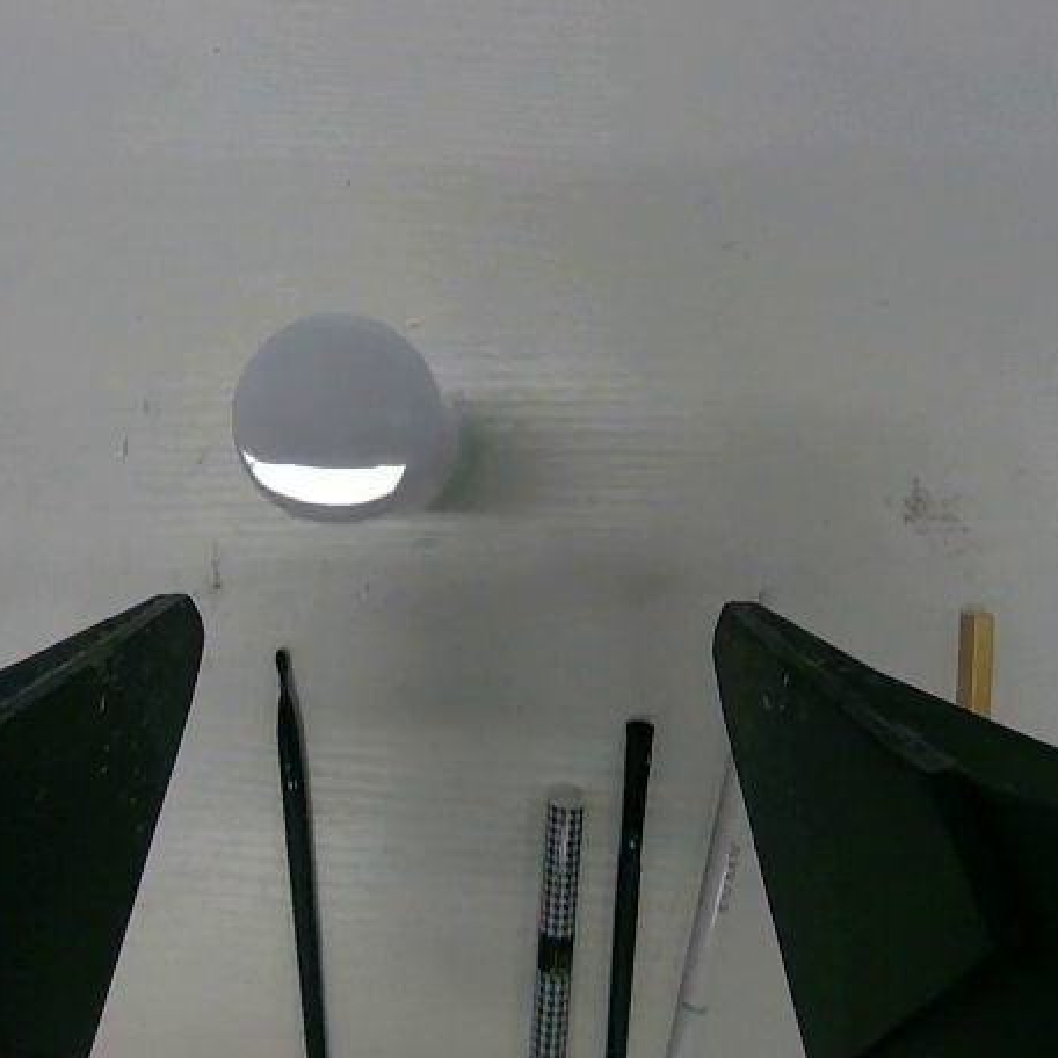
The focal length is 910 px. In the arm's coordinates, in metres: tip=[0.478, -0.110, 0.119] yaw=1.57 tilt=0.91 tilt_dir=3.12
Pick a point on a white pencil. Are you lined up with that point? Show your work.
White pencil: at (727, 836)
Where the gripper would land if it went straight down: (460, 589)
Error right in the picture ≈ 0.072 m
Error up in the picture ≈ -0.066 m
Picture right, in the arm's axes = (cos(yaw), sin(yaw)) = (cos(1.57), sin(1.57)) = (0.001, 1.000)
Picture up, in the arm's axes = (-sin(yaw), cos(yaw)) = (-1.000, 0.001)
Move = error right × picture right + error up × picture up = 0.072 × (0.001, 1.000) + (-0.066) × (-1.000, 0.001) = (0.066, 0.072) m
New position = tip + move = (0.478, -0.110) + (0.066, 0.072) = (0.544, -0.038) m
Length of the move = √(0.066² + 0.072²) = 0.098 m
Lined up (within 0.02 m)? 0.098 ≥ 0.02, so no
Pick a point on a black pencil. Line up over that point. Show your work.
Black pencil: at (291, 734)
Where the gripper would land if it went straight down: (460, 589)
Error right in the picture ≈ -0.044 m
Error up in the picture ≈ -0.039 m
Picture right, in the arm's axes = (cos(yaw), sin(yaw)) = (cos(1.57), sin(1.57)) = (0.001, 1.000)
Picture up, in the arm's axes = (-sin(yaw), cos(yaw)) = (-1.000, 0.001)
Move = error right × picture right + error up × picture up = -0.044 × (0.001, 1.000) + (-0.039) × (-1.000, 0.001) = (0.039, -0.044) m
New position = tip + move = (0.478, -0.110) + (0.039, -0.044) = (0.517, -0.154) m
Length of the move = √(0.039² + (-0.044)²) = 0.059 m
Lined up to begin with (within 0.02 m)? 0.059 ≥ 0.02, so no
